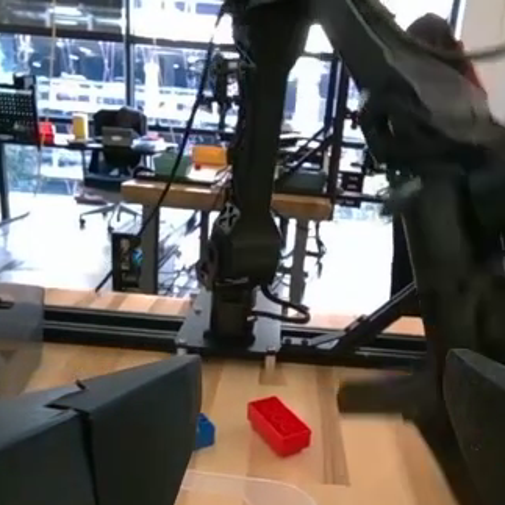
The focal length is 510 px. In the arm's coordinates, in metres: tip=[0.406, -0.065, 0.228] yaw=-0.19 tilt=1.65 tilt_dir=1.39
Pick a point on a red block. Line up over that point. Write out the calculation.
Red block: pixel (275, 422)
Where the gripper would land: below the picture
Offset right in the picture ≈ 0.010 m
Offset up in the picture ≈ 0.326 m
Picture right, in the arm's axes = (cos(yaw), sin(yaw)) = (cos(-0.19), sin(-0.19)) = (0.982, -0.189)
Picture up, in the arm's axes = (-sin(yaw), cos(yaw)) = (0.189, 0.982)
Move = offset right × picture right + offset up × picture up = 0.010 × (0.982, -0.189) + 0.326 × (0.189, 0.982) = (0.071, 0.318) m
Target = tip + move = (0.406, -0.065) + (0.071, 0.318) = (0.477, 0.253) m
Distance to move = √(0.071² + 0.318²) = 0.326 m
Lined up already (within 0.02 m)? 0.326 ≥ 0.02, so no
